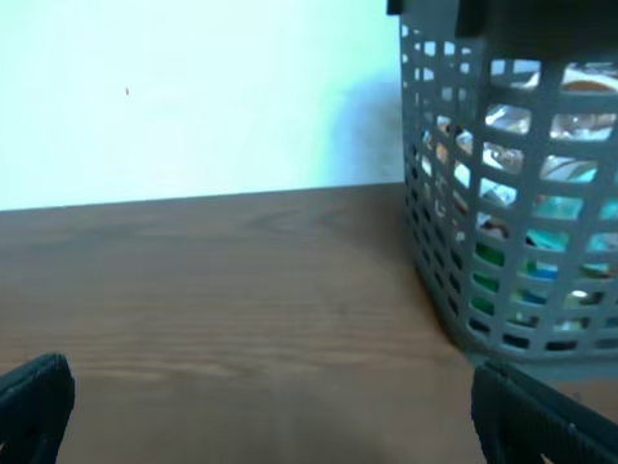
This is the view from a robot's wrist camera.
Distance of the spot at pixel (439, 348) relative to the spot at pixel (426, 116) (centimetres)? Round it.
20

Let me know the depth of the spot at pixel (177, 34). [centimetres] Round it.
52

Is the distance from the camera to the spot at pixel (53, 255) greater than the distance to the spot at pixel (524, 258)?
yes

Which of the spot at pixel (426, 116) and the spot at pixel (122, 93) is at the front, depth-wise?
spot at pixel (426, 116)

Tell me the distance from the viewpoint to the spot at pixel (113, 21). [centimetres] Round it.
51

Tell me the distance from the viewpoint to the spot at pixel (439, 348). [centimetres] Round it.
37

Roughly how far is the spot at pixel (524, 258) from the spot at pixel (53, 255) in the actual scene (centimetres)? Round it.
52

